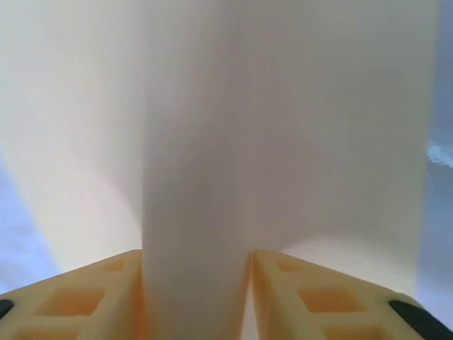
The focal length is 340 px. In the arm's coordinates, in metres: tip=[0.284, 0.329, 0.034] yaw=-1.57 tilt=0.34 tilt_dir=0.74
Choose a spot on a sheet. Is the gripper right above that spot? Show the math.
Sheet: pixel (200, 84)
Where the gripper would land: (217, 227)
Gap right in the picture ≈ -0.004 m
Gap up in the picture ≈ 0.049 m
Picture right, in the arm's axes = (cos(yaw), sin(yaw)) = (cos(-1.57), sin(-1.57)) = (0.001, -1.000)
Picture up, in the arm's axes = (-sin(yaw), cos(yaw)) = (1.000, 0.001)
Move = gap right · picture right + gap up · picture up = -0.004 · (0.001, -1.000) + 0.049 · (1.000, 0.001) = (0.049, 0.004) m
Goal = tip + move = (0.284, 0.329) + (0.049, 0.004) = (0.333, 0.333) m
Distance to move = √(0.049² + 0.004²) = 0.049 m
Lined up (within 0.02 m)? 0.049 ≥ 0.02, so no
